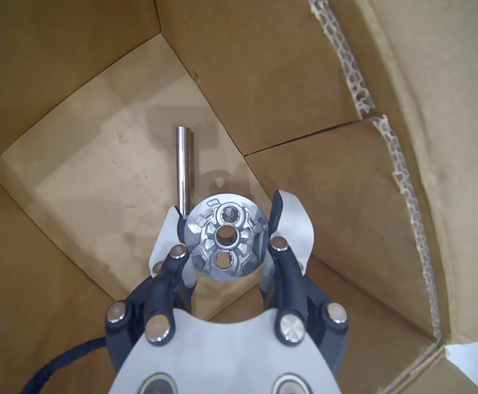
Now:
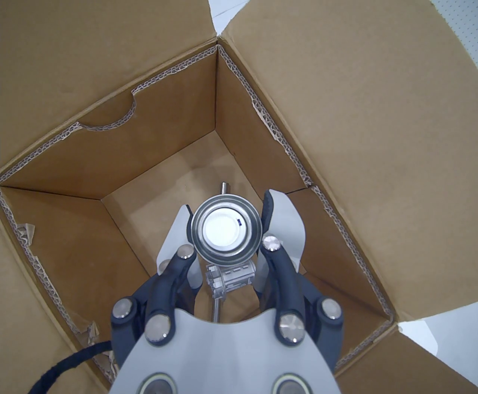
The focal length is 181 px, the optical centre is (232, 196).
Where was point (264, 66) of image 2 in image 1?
out of view
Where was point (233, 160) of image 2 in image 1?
[196, 88]
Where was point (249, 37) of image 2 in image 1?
out of view
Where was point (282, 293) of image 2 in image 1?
on the gripper
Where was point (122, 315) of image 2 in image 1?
on the gripper
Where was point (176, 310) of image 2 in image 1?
on the gripper
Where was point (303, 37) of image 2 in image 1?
out of view
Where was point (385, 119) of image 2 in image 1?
out of view
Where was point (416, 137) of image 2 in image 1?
out of view
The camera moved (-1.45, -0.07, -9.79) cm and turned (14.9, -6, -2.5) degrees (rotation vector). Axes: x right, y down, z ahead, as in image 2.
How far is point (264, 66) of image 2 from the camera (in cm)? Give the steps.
In image 1: out of view, so can't triangulate
Depth ≈ 13.9 cm
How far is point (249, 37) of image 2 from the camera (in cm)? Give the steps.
In image 1: out of view, so can't triangulate
Depth ≈ 13.7 cm
